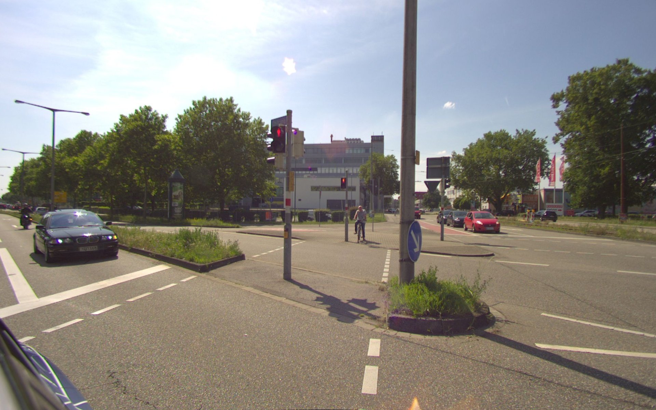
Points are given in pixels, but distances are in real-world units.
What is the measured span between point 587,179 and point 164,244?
60.4m

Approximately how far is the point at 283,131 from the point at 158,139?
3602cm

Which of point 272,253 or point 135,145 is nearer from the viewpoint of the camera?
point 272,253

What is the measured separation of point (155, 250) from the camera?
31.5 feet

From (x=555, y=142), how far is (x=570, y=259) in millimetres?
57750

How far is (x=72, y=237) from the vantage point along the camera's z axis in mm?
9452

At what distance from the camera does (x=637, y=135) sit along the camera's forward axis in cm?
4416

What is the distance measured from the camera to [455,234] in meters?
22.0

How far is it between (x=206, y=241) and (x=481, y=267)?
8.04m

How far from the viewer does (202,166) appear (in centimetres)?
4073

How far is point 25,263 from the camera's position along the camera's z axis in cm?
934

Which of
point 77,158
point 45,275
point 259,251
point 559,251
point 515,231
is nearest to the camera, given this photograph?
point 45,275

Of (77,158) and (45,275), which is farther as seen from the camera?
(77,158)

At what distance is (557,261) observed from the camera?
1049cm

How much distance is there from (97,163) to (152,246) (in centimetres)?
4600

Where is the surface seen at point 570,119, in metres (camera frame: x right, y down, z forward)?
(36.37, -12.00, 50.16)

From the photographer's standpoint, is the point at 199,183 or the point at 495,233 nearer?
the point at 495,233

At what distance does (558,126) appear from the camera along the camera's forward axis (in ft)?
178

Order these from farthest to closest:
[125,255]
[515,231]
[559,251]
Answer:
[515,231] > [559,251] > [125,255]

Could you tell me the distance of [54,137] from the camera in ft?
99.3

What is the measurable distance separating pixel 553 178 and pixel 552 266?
65756mm

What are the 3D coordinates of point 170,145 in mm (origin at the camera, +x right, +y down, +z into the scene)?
(-16598, -6190, 37177)

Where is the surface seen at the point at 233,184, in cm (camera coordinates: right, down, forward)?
(-1111, -237, 4248)
